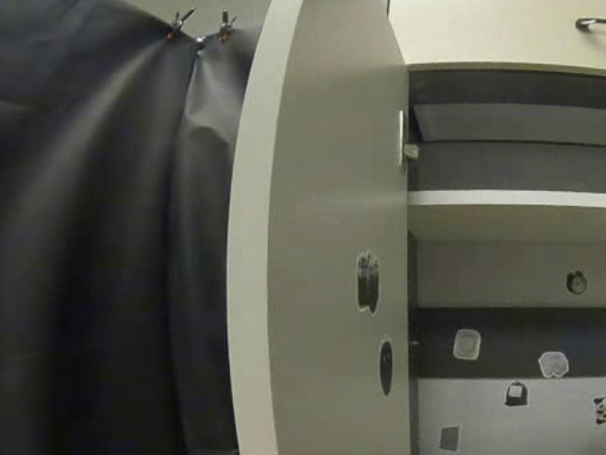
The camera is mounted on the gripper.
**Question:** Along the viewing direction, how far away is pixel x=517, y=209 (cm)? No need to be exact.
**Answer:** 38 centimetres.

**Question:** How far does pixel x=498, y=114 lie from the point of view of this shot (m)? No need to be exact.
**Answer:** 0.51 metres.

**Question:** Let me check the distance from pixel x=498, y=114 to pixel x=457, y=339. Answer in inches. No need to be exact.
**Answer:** 15 inches.

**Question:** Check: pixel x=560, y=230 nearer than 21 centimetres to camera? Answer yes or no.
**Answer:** No.

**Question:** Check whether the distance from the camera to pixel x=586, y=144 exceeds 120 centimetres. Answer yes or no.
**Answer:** No.

